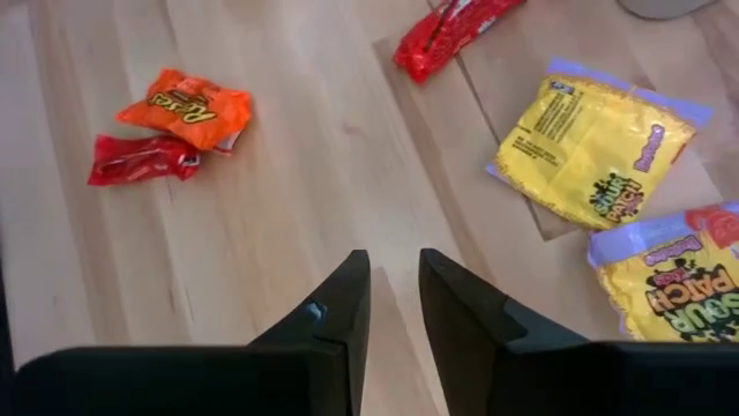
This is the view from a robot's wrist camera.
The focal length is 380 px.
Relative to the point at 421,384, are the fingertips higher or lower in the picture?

higher

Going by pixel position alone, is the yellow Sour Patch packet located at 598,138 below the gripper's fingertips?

no

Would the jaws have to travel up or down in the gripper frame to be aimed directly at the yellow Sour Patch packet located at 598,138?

up

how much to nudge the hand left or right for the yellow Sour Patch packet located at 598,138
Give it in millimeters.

105 millimeters to the right

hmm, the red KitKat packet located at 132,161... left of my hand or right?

left

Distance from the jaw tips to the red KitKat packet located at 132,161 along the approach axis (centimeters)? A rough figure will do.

approx. 15 centimeters

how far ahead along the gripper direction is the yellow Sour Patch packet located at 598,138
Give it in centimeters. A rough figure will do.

approx. 9 centimeters

